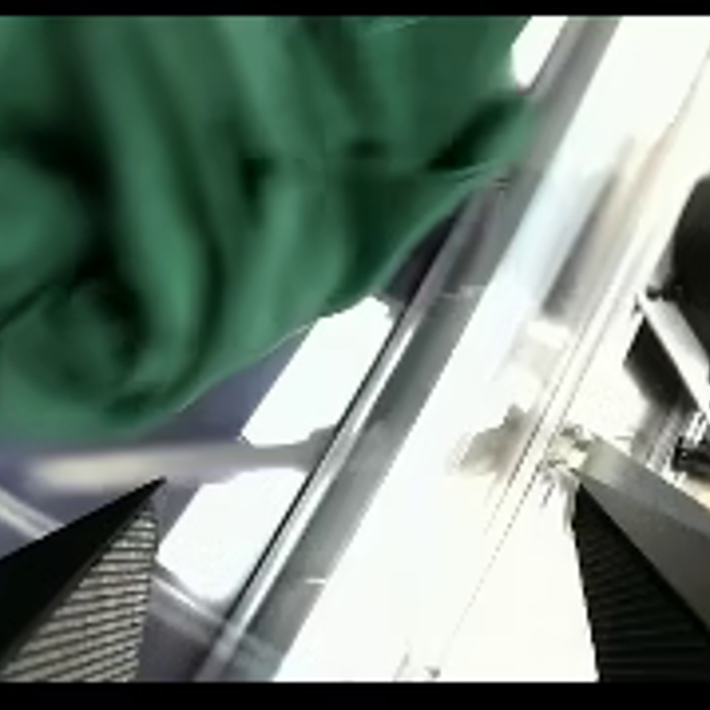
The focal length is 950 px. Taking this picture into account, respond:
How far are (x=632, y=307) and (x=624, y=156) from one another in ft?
0.298

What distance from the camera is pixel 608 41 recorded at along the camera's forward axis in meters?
0.546

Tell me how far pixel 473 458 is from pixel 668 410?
202mm

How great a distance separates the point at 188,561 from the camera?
397 millimetres

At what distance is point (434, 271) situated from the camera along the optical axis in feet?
1.589

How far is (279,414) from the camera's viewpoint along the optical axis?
422 mm

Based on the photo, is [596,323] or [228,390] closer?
[228,390]

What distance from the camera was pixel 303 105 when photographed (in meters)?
0.386

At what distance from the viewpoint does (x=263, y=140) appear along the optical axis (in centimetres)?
36.4

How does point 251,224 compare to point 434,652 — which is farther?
point 434,652

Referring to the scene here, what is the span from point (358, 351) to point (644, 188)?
0.806ft

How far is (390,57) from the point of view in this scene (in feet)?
1.331

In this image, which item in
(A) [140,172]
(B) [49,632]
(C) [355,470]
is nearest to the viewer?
(B) [49,632]

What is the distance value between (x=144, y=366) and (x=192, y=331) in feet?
0.074

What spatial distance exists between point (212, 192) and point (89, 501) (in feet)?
0.411

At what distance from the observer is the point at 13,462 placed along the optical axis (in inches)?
13.26

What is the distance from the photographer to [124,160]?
32.4 cm

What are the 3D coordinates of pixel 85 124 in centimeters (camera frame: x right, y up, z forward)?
(-9.0, 7.7, 31.8)

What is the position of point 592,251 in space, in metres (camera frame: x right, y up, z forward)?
(0.140, 0.061, 0.561)

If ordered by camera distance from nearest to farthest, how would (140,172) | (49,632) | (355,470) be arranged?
(49,632) → (140,172) → (355,470)

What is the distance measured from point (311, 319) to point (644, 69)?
298 mm

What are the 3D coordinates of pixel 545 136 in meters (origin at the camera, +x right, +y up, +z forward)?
(0.105, 0.120, 0.524)
